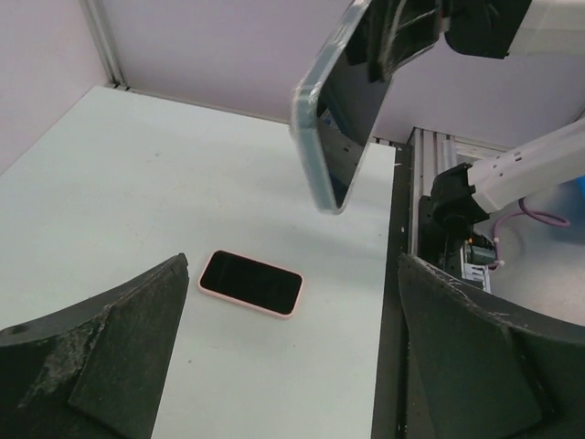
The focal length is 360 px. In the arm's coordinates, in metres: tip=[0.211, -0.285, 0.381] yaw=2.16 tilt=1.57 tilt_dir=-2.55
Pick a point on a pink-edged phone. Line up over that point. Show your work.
Pink-edged phone: at (239, 279)
Going straight down, the gripper lands at: (276, 426)
Gap right in the image ~ -0.063 m
Gap up in the image ~ 0.195 m
Image right, in the arm's axes = (cos(yaw), sin(yaw)) = (cos(2.16), sin(2.16)) = (-0.556, 0.831)
Image up, in the arm's axes = (-sin(yaw), cos(yaw)) = (-0.831, -0.556)
Move = gap right * image right + gap up * image up = -0.063 * (-0.556, 0.831) + 0.195 * (-0.831, -0.556) = (-0.127, -0.161) m
Goal = tip + move = (0.211, -0.285) + (-0.127, -0.161) = (0.084, -0.446) m
Distance to move = sqrt((-0.127)**2 + (-0.161)**2) = 0.205 m
Lined up before moving (within 0.02 m)? 0.205 >= 0.02, so no
